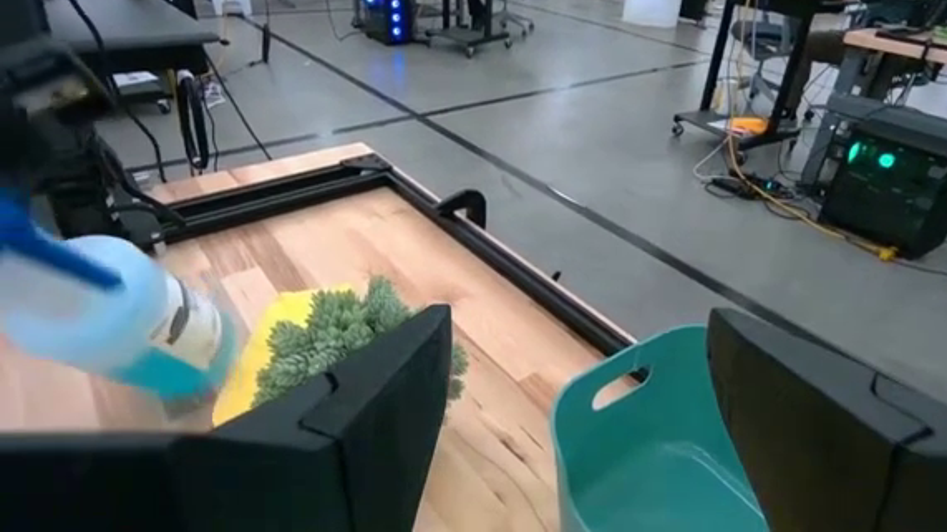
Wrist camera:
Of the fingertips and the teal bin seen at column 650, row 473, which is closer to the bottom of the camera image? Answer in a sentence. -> The teal bin seen at column 650, row 473 is closer to the bottom edge than the fingertips.
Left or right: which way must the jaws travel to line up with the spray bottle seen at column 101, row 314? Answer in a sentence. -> The side of the gripper that the spray bottle seen at column 101, row 314 is on is the left.
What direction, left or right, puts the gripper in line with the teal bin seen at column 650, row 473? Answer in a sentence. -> In the photo, the teal bin seen at column 650, row 473 is found to the right of the gripper.
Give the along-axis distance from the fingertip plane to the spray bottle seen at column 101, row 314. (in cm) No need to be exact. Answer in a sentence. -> Moving straight along its axis, the tool tip reaches the level of the spray bottle seen at column 101, row 314 after 22 centimeters.
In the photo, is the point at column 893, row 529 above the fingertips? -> No.
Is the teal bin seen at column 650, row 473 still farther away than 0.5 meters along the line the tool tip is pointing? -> no
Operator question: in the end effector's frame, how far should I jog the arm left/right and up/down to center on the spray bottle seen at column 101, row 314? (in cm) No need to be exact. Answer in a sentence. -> In the end effector's frame, pointing the fingers straight at the spray bottle seen at column 101, row 314 calls for a shift of 29 centimeters to the left and 12 centimeters down.
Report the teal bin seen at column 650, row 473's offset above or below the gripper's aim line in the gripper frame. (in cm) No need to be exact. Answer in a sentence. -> The gripper's vertical error to the teal bin seen at column 650, row 473, expressed in its own frame, is 28 centimeters down.
